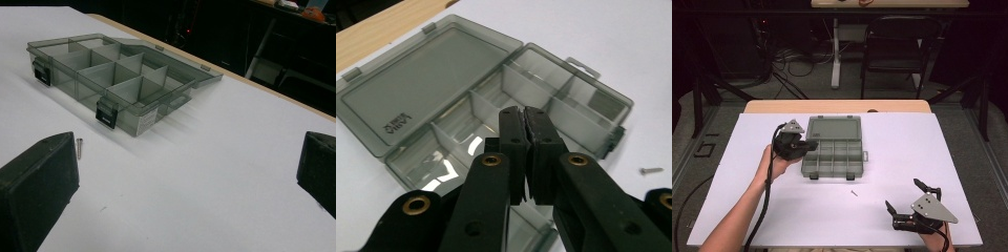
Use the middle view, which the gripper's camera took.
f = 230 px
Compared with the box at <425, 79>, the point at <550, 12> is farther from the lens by 9.0 centimeters.
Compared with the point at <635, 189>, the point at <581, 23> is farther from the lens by 13.4 centimeters.
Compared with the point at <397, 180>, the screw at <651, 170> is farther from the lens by 5.6 centimeters.
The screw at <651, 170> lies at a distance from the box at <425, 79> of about 26.9 centimeters.
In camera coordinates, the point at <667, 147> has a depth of 24.6 centimeters.
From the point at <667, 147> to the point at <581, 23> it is 22.0 centimeters.
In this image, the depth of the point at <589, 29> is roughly 34.6 centimeters.
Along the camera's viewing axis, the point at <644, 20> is 36.8 centimeters out.
